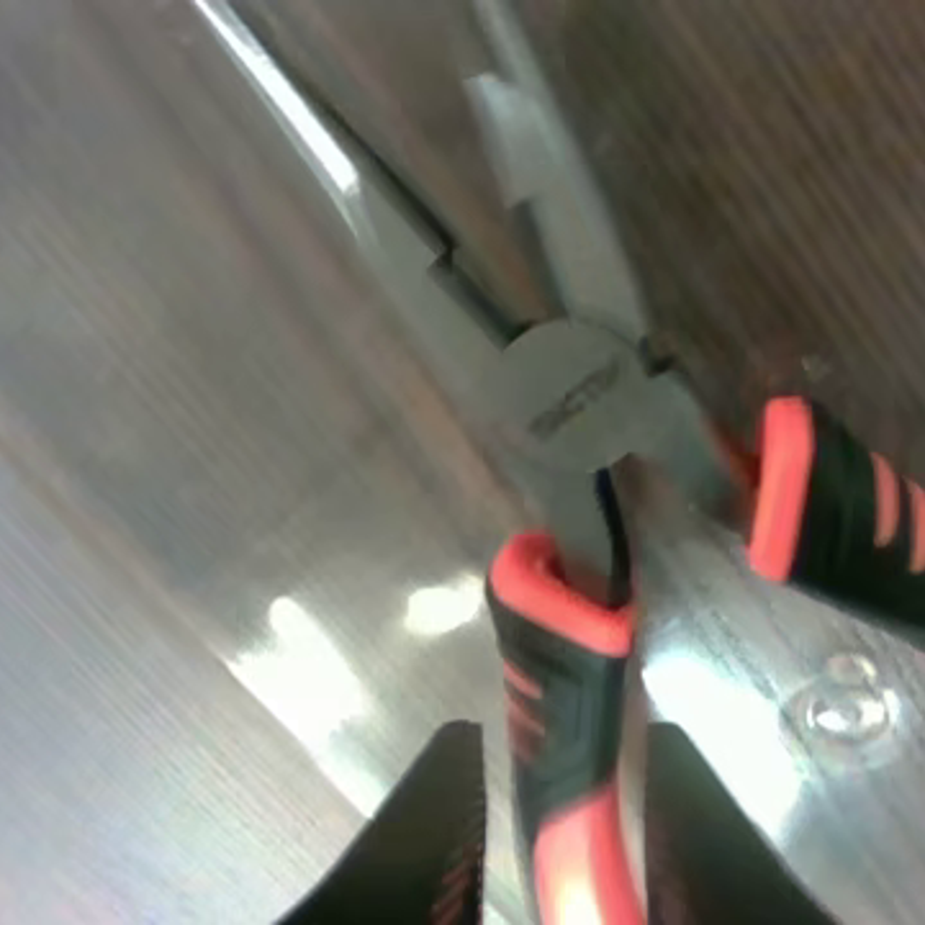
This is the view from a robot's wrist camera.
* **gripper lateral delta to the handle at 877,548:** 3cm right
